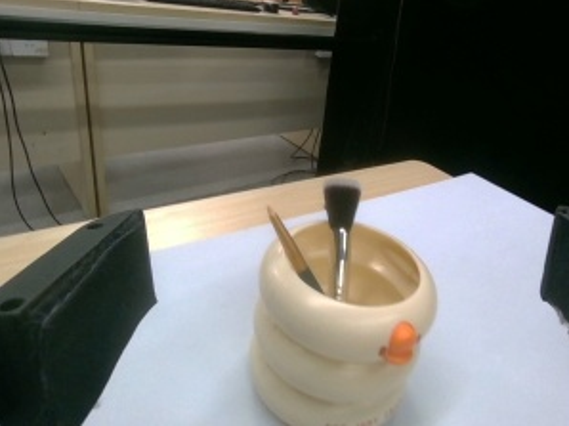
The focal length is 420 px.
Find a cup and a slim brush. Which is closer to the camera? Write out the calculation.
Cup: at (335, 348), depth: about 19.9 cm
Slim brush: at (342, 191), depth: about 25.2 cm
Comparison: 19.9 < 25.2
Answer: cup
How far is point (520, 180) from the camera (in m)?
1.23
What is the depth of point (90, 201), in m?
1.45
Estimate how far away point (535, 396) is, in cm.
28.9
